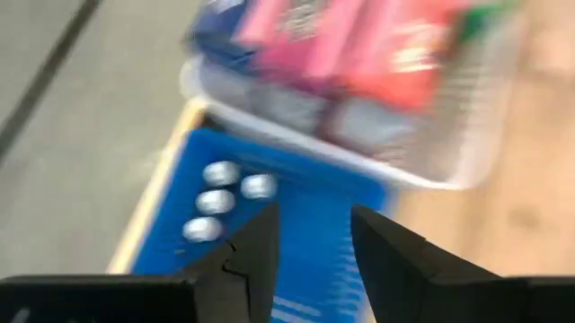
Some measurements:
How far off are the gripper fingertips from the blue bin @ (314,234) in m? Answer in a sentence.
The blue bin @ (314,234) sits 0.138 meters from the gripper's fingertips.
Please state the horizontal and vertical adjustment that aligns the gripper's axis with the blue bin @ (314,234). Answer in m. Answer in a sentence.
The alignment correction needed for the blue bin @ (314,234) in the gripper's own frame is 0.009 meters to the right and 0.082 meters down.
